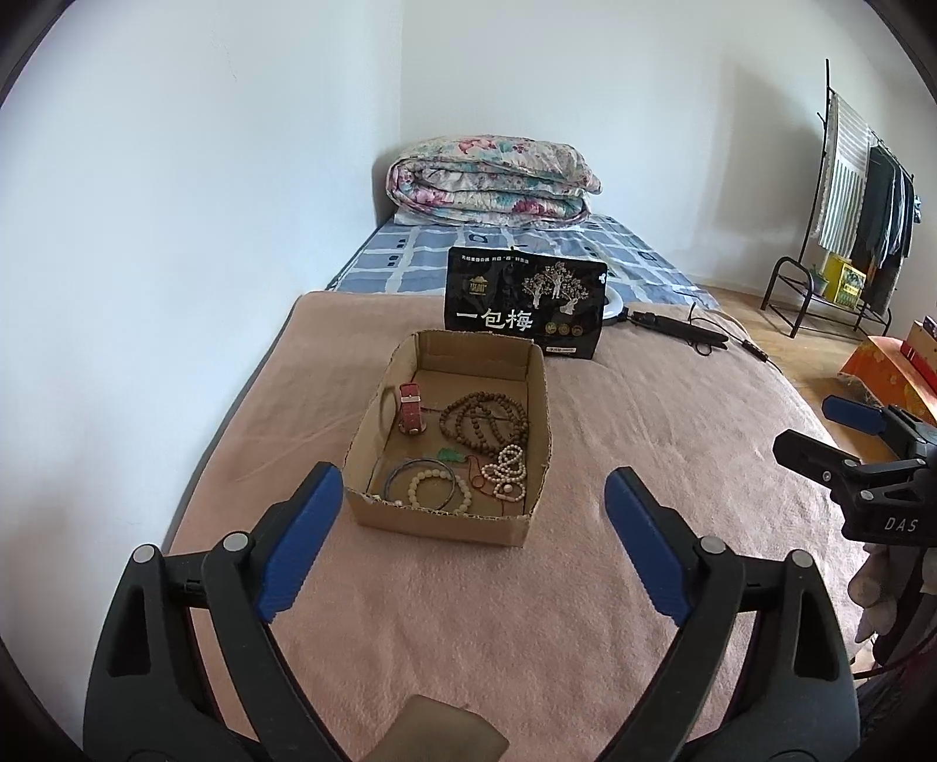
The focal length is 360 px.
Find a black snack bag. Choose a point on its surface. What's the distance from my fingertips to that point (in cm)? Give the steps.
Where the fingertips would meet: at (469, 463), depth ≈ 13.1 cm
Black snack bag: at (525, 308), depth ≈ 52.1 cm
Ahead = object depth − fingertip depth = 52.1 − 13.1 = 39.0 cm
Right of the fingertips ≈ 8.1 cm
Down from the fingertips ≈ -12.4 cm
Total distance = √(ahead² + right² + down²) = √(39.0² + 8.1² + (-12.4)²) = 41.7 cm
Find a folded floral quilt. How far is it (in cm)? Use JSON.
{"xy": [492, 182], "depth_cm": 111.2}
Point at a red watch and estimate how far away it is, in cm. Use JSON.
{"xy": [411, 408], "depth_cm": 36.9}
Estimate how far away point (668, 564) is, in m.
0.07
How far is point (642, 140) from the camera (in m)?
1.36
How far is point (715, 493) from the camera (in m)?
0.34
